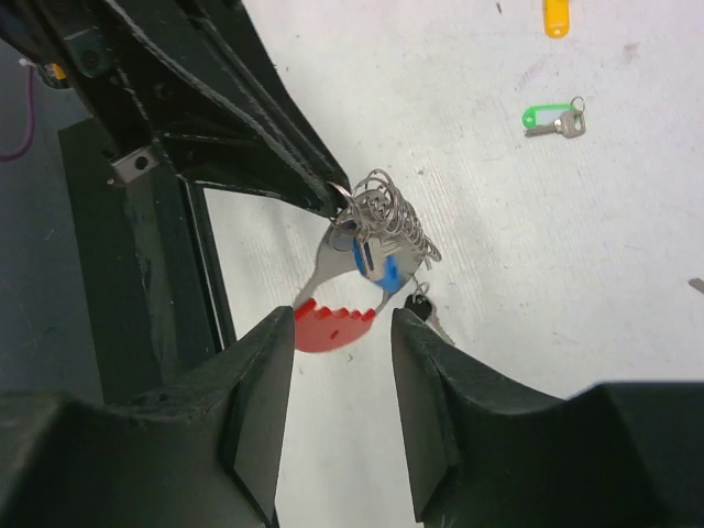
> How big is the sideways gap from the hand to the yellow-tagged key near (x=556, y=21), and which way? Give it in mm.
Something like 203 mm right.
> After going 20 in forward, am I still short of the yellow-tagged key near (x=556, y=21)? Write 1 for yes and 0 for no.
0
